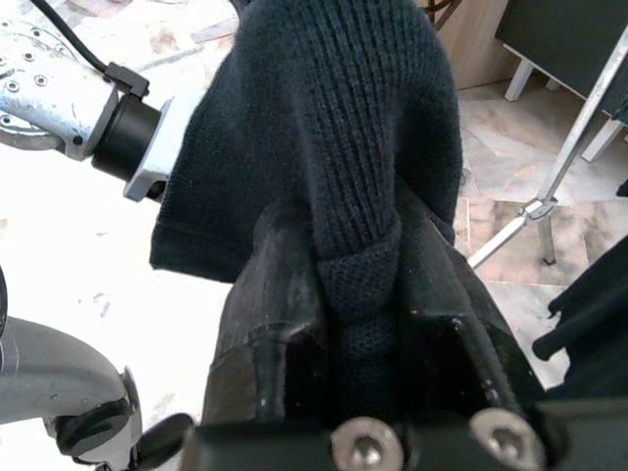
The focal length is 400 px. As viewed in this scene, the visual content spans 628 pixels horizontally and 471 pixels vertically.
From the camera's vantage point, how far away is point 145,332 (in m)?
0.909

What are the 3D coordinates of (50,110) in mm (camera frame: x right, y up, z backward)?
(-143, 65, -216)

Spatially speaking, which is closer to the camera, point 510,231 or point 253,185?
point 253,185

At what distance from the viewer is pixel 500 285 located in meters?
1.006

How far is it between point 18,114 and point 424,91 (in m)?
0.232

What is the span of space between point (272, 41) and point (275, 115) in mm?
16

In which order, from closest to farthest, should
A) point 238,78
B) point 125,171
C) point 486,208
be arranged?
1. point 238,78
2. point 125,171
3. point 486,208

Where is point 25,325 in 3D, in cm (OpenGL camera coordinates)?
(-26.2, -8.7, -35.9)

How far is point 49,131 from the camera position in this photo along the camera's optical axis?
0.726 feet

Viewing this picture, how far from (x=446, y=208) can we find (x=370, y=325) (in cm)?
5.0

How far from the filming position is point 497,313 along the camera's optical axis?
6.3 centimetres

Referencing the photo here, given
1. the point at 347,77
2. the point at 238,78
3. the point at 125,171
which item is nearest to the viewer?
the point at 347,77

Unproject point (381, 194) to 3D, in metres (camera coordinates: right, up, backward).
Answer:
(0.011, 0.005, -0.062)

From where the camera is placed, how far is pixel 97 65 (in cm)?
24.0

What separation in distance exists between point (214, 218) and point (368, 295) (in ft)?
0.236

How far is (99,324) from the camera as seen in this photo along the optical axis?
0.915 m

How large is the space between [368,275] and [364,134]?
2.1cm

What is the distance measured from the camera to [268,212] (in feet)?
0.286

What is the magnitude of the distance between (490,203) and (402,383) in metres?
1.213

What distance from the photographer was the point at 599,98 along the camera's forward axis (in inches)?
27.17

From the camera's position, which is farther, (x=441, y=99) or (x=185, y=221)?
(x=185, y=221)

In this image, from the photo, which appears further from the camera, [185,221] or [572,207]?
[572,207]

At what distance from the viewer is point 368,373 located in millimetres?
64
